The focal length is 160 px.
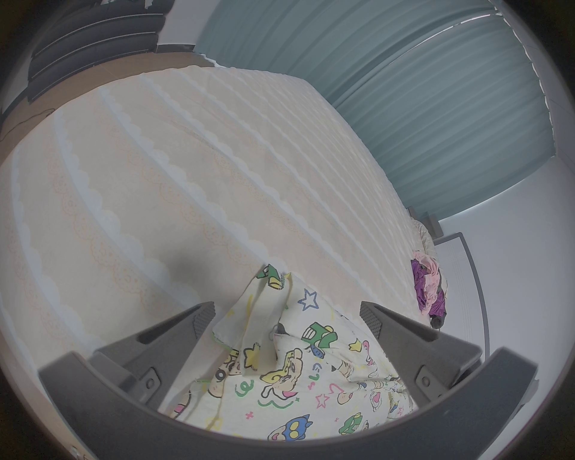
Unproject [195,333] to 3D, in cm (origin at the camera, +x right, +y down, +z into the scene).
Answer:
(-5.1, 5.7, 6.9)

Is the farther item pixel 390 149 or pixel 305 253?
pixel 390 149

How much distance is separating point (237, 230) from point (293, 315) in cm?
10.3

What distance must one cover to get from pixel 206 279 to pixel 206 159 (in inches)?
5.27

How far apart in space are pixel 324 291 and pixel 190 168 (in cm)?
22.3

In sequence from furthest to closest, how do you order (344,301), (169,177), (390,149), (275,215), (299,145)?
(390,149) > (299,145) > (344,301) > (275,215) > (169,177)

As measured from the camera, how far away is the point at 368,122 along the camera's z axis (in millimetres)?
1081

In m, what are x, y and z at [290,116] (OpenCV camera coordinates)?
(0.010, -0.296, 0.352)

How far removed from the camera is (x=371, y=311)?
7.7 cm

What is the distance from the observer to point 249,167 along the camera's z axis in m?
0.198

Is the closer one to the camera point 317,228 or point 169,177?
point 169,177

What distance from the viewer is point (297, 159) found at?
0.282 meters

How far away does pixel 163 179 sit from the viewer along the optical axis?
122 mm

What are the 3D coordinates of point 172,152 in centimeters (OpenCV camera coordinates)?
(-12.5, -8.5, 13.6)

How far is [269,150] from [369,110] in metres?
1.371

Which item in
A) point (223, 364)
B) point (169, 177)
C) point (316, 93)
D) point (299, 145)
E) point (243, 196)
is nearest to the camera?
point (223, 364)

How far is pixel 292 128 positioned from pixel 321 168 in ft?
0.397

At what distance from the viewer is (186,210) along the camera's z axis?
0.422 ft

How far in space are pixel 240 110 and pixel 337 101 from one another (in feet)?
4.207

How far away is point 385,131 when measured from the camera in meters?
1.079

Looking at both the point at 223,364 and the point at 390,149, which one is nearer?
the point at 223,364

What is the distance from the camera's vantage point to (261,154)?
223mm

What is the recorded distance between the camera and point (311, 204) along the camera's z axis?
254 mm
